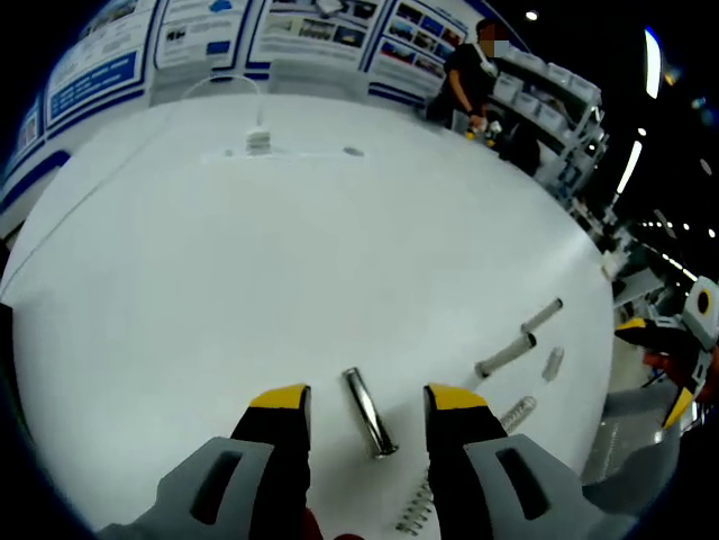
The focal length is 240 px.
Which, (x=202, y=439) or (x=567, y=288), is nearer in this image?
(x=202, y=439)

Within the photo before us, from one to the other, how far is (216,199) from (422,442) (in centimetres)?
28.5

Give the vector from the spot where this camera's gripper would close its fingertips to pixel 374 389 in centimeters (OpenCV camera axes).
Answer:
(0.4, 1.6, 2.8)

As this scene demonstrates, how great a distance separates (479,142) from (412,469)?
1.713m

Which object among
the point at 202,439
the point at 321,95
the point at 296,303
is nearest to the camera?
the point at 202,439

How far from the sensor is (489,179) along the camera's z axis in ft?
2.015

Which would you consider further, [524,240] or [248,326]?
[524,240]

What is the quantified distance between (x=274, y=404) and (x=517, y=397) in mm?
206

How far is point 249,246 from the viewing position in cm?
18.5

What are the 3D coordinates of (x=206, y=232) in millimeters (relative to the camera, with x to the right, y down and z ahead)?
(-142, -39, 179)

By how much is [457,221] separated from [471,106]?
124.1 centimetres

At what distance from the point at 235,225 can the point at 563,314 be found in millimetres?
465

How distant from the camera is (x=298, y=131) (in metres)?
0.394

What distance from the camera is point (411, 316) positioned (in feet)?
0.627

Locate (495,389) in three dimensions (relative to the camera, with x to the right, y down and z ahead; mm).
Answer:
(115, 99, 166)

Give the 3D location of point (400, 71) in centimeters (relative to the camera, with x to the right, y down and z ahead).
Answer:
(35.3, -193.0, 162.5)

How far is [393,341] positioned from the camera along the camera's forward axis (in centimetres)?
17.2

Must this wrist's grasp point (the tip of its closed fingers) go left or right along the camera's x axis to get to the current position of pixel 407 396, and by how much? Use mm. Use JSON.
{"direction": "right", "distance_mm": 26}

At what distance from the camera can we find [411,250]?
0.813ft

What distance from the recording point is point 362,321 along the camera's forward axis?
0.175 m

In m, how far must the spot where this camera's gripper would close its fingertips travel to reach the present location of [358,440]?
0.041

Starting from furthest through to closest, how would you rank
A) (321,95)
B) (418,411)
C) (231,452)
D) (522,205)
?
(321,95)
(522,205)
(418,411)
(231,452)

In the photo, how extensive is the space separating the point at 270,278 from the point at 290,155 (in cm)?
23.1

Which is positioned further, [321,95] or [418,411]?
[321,95]

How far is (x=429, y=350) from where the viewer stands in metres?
0.175

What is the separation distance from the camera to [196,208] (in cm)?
19.2

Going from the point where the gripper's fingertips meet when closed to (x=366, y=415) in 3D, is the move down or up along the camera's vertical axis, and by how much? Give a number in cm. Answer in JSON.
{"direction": "down", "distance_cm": 2.3}
